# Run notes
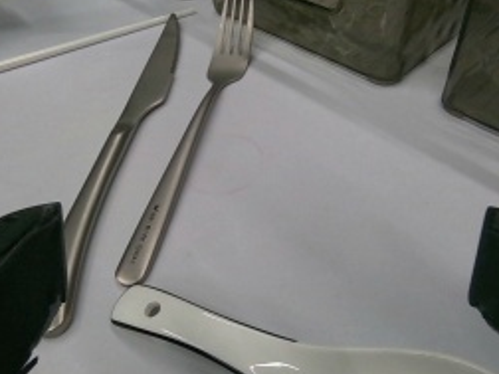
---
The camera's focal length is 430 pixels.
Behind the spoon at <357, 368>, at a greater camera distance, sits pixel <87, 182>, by 73 millimetres.
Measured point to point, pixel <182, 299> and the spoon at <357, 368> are 59 millimetres apart.
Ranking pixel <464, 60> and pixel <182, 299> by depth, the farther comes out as pixel <464, 60>.
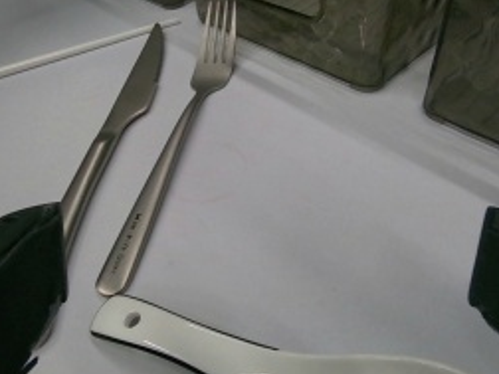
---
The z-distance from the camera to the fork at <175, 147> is 213 millimetres.
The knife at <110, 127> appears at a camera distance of 228 millimetres.
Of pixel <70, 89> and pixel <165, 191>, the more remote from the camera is pixel <70, 89>.
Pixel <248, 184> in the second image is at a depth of 195 millimetres.
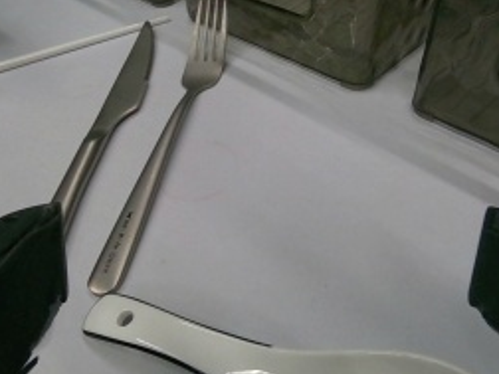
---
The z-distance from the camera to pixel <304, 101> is 230 millimetres.
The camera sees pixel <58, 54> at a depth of 290 millimetres.
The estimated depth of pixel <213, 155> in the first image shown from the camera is 209 millimetres.
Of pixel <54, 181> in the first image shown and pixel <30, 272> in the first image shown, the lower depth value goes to pixel <30, 272> in the first image shown.
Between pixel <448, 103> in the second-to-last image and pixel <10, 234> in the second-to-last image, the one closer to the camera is pixel <10, 234> in the second-to-last image.
